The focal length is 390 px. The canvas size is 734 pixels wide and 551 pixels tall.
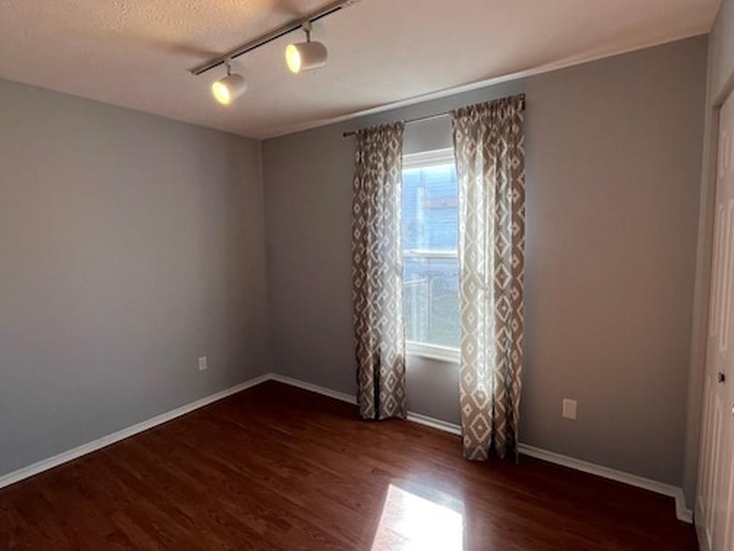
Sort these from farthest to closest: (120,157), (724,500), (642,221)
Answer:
(120,157) → (642,221) → (724,500)

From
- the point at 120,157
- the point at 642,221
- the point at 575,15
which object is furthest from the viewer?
the point at 120,157

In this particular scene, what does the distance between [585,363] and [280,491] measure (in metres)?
1.87

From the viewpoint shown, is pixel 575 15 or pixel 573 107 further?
pixel 573 107

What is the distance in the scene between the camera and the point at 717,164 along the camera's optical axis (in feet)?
5.52

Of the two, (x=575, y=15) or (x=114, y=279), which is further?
(x=114, y=279)

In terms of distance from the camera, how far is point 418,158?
9.11 feet

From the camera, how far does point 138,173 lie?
2.79 metres

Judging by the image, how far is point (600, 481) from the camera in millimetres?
2218

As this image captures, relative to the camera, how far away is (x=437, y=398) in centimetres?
288

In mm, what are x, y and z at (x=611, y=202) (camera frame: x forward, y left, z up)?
(2081, -1299, 390)

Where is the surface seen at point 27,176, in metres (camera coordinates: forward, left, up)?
(2.27, 2.01, 0.59)

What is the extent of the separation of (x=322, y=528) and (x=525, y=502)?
1.06 metres

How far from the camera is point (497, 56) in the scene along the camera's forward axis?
2015 mm

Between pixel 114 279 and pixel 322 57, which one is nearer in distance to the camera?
pixel 322 57

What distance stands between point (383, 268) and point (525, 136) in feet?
4.15

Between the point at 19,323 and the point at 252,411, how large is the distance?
165 centimetres

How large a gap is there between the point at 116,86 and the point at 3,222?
3.33 feet

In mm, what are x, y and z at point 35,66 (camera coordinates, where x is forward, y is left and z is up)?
(2029, 1755, 1110)

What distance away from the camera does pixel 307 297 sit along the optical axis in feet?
11.5

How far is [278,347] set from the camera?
150 inches

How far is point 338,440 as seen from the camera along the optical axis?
2.74m

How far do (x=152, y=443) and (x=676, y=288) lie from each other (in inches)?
130
